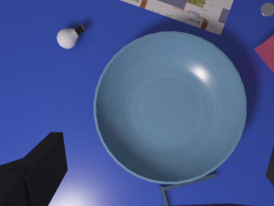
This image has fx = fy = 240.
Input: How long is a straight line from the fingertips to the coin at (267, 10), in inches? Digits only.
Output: 12.1
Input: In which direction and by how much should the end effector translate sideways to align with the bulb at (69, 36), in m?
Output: left by 0.114
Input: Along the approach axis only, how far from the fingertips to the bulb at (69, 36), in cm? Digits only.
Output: 22.4
